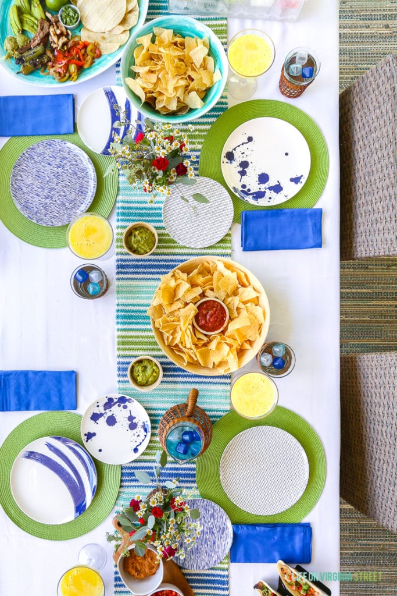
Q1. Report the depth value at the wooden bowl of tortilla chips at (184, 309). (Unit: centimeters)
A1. Looks like 173.3 centimeters.

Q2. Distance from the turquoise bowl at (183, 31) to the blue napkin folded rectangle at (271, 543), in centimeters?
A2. Around 150.3 centimeters, point to point.

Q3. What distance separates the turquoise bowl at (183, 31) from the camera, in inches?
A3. Somewhere near 70.1 inches.

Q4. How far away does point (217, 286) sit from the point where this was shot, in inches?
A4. It's 69.4 inches away.

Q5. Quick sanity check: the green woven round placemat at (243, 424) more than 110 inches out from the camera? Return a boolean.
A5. false

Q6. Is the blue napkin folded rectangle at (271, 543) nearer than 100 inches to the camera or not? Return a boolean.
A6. true

